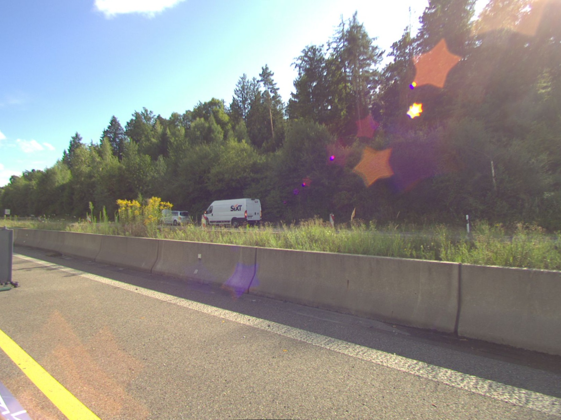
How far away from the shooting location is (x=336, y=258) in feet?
17.9

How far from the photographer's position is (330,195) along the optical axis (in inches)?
1238

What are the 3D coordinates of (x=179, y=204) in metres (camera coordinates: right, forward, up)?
(-12.58, 43.12, 0.67)

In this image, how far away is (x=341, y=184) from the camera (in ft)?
101

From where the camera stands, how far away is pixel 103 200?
56.7m

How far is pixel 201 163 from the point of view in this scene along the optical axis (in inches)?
1685

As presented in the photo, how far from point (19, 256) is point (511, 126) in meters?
50.5

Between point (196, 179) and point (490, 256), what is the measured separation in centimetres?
3923

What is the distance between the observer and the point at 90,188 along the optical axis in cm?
6399

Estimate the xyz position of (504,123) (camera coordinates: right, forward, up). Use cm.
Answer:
(2767, 4425, 1042)

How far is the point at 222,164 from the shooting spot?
3902 centimetres

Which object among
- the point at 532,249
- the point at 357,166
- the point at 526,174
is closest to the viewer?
the point at 532,249

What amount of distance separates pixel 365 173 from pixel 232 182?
14521 millimetres

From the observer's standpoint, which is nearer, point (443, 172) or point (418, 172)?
point (443, 172)

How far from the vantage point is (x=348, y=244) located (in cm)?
611

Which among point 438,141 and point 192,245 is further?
point 438,141

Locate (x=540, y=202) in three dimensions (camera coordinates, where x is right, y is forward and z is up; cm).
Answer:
(1631, 2258, 43)

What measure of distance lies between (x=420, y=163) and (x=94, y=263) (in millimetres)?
24540

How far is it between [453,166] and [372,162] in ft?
21.1

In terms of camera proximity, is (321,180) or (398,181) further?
(321,180)

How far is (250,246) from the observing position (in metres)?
7.04

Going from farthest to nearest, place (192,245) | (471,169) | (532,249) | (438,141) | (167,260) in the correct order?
1. (438,141)
2. (471,169)
3. (167,260)
4. (192,245)
5. (532,249)

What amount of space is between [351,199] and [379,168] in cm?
344
